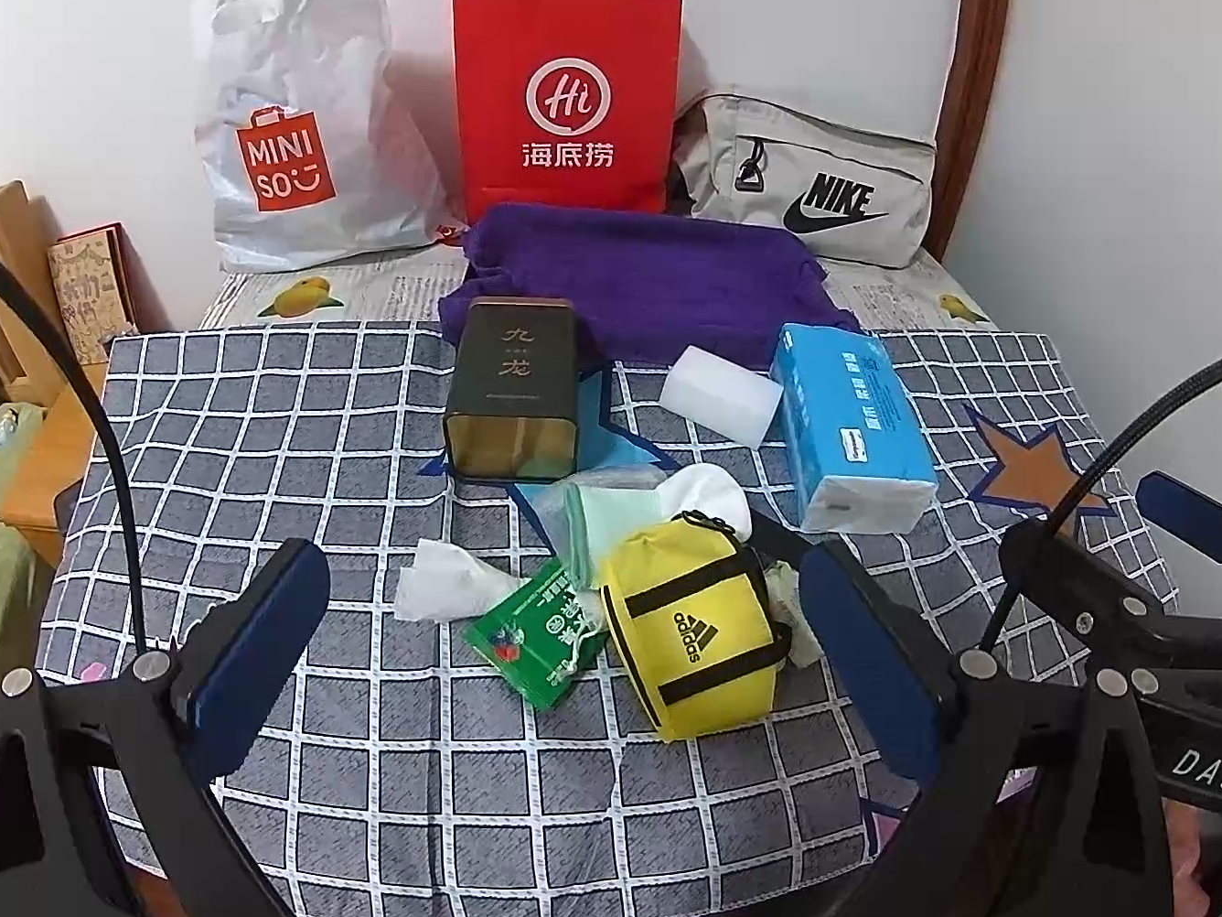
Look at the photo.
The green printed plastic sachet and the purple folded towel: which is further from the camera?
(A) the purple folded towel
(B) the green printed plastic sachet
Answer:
A
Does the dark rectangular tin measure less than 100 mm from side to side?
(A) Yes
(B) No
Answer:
A
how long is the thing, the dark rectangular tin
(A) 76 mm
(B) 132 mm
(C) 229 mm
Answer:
B
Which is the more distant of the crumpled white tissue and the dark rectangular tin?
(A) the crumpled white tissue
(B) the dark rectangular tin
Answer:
B
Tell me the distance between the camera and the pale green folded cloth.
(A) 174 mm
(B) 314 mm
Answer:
B
